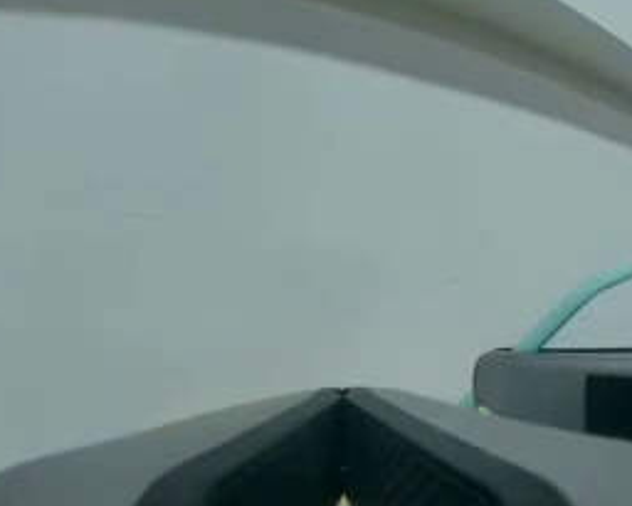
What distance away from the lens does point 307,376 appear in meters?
0.55

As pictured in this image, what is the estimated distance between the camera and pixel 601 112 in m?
0.75

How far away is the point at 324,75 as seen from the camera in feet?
1.70

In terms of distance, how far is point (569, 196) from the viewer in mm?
715

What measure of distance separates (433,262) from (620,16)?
0.67m

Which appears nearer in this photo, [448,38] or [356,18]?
[356,18]

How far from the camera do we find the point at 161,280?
1.557 ft

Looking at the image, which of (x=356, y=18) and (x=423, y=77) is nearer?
(x=356, y=18)

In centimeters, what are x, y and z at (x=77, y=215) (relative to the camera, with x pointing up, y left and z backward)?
(4.0, 30.6, -43.2)

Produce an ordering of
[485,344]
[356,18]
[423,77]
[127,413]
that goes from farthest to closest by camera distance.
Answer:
[485,344] > [423,77] > [356,18] > [127,413]

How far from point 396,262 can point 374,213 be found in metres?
0.09

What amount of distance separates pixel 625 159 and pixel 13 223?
1292 mm

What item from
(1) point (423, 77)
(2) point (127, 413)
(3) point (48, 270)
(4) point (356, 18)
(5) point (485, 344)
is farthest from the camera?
(5) point (485, 344)

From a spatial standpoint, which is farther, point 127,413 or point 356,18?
point 356,18

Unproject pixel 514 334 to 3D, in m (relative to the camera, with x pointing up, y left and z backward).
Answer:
(-0.168, -0.385, -0.681)

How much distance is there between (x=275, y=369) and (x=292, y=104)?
383 millimetres

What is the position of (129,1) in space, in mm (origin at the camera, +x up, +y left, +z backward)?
(343, 267, -417)

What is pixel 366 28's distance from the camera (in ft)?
1.75

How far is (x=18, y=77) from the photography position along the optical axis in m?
0.38

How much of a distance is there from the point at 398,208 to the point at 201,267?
0.31m

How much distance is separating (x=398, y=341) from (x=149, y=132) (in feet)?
1.60

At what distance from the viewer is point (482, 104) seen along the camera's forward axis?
619 mm

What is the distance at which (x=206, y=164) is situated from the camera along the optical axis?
0.48m
